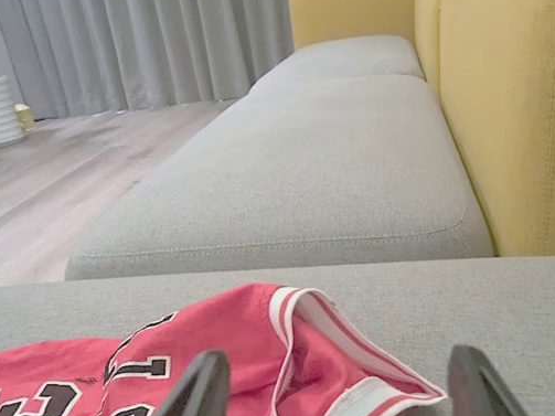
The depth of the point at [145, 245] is 72.0 centimeters.
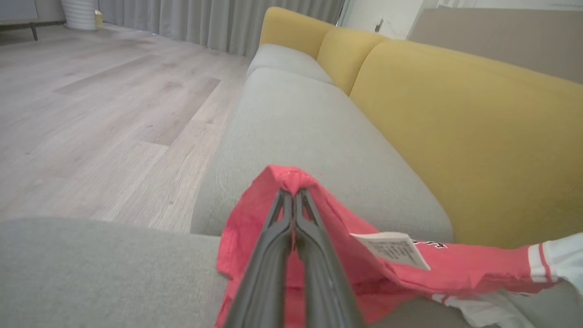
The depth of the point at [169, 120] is 121.0 centimeters.
